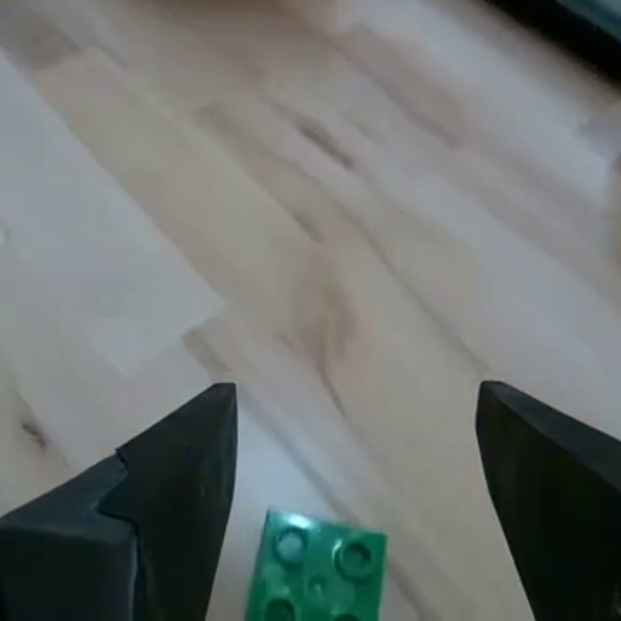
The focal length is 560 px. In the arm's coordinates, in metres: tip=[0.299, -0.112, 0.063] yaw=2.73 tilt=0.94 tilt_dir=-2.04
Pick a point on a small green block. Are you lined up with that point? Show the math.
Small green block: at (321, 558)
Where the gripper would land if lowered straight down: (322, 498)
Offset right in the image ≈ -0.003 m
Offset up in the image ≈ -0.020 m
Image right, in the arm's axes = (cos(yaw), sin(yaw)) = (cos(2.73), sin(2.73)) = (-0.916, 0.400)
Image up, in the arm's axes = (-sin(yaw), cos(yaw)) = (-0.400, -0.916)
Move = offset right × image right + offset up × image up = -0.003 × (-0.916, 0.400) + (-0.020) × (-0.400, -0.916) = (0.011, 0.017) m
Target = tip + move = (0.299, -0.112) + (0.011, 0.017) = (0.310, -0.095) m
Length of the move = √(0.011² + 0.017²) = 0.02025 m
Lined up (within 0.02 m)? 0.02025 ≥ 0.02, so no
